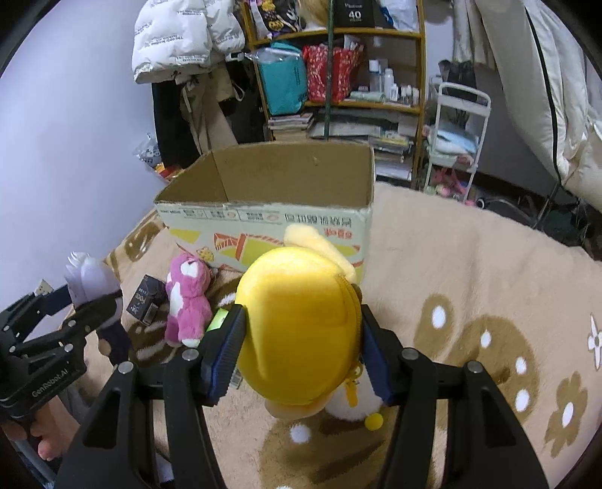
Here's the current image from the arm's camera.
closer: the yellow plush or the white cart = The yellow plush.
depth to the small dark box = 26 cm.
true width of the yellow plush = 5 cm.
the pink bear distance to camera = 23 cm.
